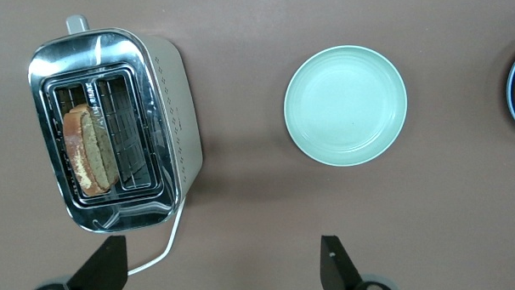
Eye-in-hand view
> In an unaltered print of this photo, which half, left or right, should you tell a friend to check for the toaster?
left
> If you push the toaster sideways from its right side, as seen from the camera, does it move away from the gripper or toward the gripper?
away from the gripper
